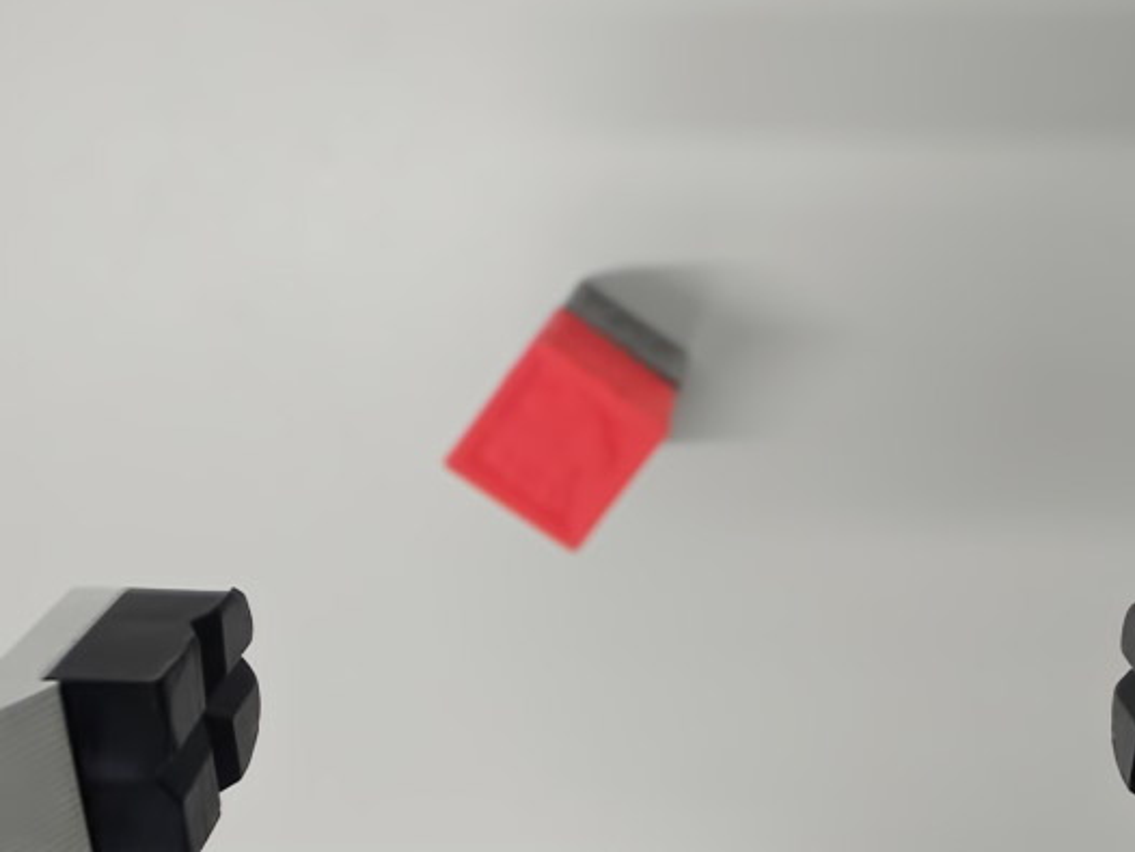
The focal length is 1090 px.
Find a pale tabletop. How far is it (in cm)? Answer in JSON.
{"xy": [972, 141], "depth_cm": 44.2}
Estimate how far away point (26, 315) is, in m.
0.462
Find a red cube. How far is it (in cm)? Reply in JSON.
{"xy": [562, 432], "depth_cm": 36.0}
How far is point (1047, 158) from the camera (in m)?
0.443
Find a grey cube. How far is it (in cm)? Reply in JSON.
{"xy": [641, 331], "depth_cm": 44.8}
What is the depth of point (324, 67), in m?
0.439
